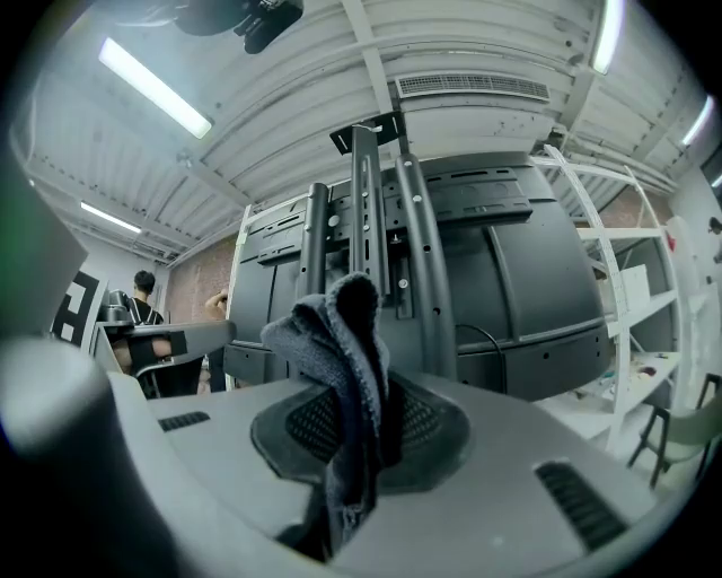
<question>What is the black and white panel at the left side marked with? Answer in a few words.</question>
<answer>Blocky black and white squares</answer>
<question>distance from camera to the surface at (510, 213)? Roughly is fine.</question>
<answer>10 inches</answer>
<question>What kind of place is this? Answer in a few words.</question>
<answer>An indoor workshop or lab</answer>
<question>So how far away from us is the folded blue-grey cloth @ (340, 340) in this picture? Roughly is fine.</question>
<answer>3 inches</answer>
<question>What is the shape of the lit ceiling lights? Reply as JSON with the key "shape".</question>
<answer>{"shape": "long and narrow"}</answer>
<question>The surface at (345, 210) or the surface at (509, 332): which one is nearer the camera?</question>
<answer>The surface at (509, 332)</answer>
